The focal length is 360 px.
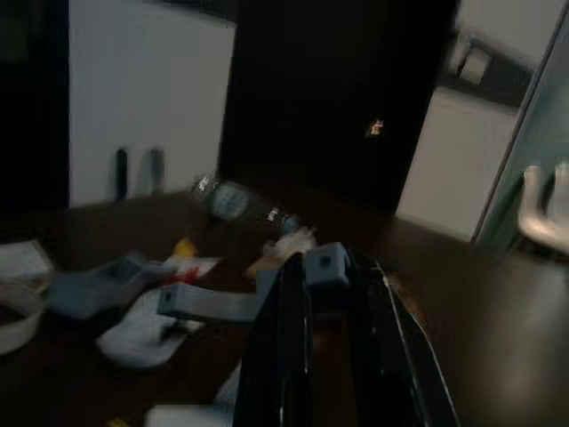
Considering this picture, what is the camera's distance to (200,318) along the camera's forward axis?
0.433 feet

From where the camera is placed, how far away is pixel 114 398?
0.268 metres

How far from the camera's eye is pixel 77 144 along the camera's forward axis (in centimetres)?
75.9

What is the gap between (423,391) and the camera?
0.065 metres

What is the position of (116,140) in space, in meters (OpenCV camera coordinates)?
(-0.384, -0.156, 0.801)

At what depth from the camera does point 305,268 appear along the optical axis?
10.0 cm

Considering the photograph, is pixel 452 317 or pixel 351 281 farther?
pixel 452 317

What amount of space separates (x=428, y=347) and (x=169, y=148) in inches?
34.67

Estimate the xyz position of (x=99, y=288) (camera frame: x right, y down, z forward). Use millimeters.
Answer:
(-179, 73, 338)

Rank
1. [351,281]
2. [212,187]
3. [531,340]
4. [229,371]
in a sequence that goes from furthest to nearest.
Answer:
[212,187]
[531,340]
[229,371]
[351,281]

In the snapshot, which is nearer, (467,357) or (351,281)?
(351,281)

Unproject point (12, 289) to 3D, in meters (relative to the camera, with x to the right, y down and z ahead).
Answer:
(-0.260, 0.074, 0.337)

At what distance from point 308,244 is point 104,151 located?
54.5cm

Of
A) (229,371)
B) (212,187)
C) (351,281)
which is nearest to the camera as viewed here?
(351,281)

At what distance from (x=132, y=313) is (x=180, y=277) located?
0.364ft

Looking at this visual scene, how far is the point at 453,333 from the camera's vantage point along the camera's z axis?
0.421m

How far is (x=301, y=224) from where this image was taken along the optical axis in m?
0.650

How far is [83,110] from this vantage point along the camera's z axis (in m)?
0.743

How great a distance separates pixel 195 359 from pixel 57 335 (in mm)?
121

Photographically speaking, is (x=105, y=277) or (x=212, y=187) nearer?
(x=105, y=277)

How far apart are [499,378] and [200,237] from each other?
1.332ft

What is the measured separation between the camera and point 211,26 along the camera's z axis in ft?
2.769

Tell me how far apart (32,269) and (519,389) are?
1.636 feet
